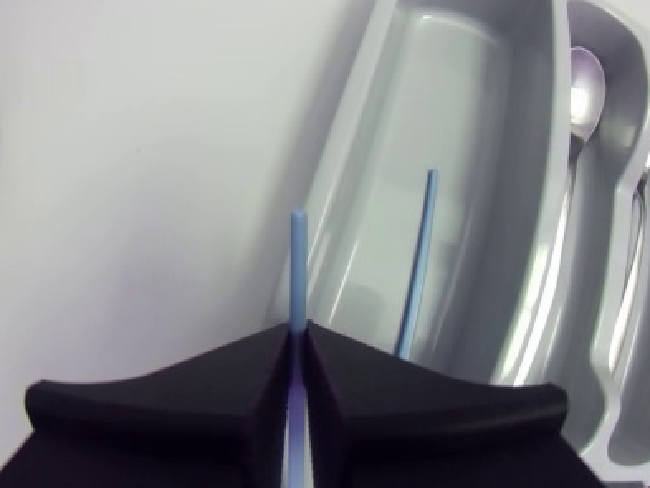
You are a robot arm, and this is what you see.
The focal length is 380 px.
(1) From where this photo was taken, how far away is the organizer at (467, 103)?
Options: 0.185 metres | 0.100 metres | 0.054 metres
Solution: 0.185 metres
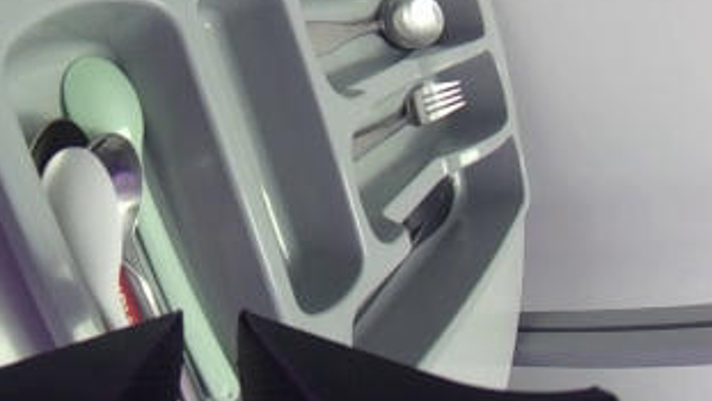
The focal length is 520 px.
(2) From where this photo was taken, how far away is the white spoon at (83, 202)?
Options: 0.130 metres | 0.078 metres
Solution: 0.130 metres
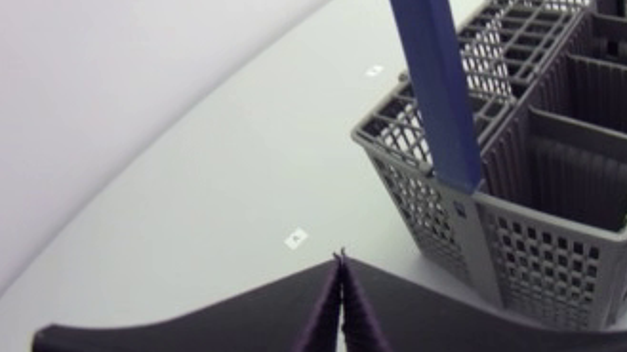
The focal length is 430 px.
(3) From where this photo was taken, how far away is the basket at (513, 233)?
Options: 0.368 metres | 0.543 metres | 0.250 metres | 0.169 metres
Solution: 0.169 metres
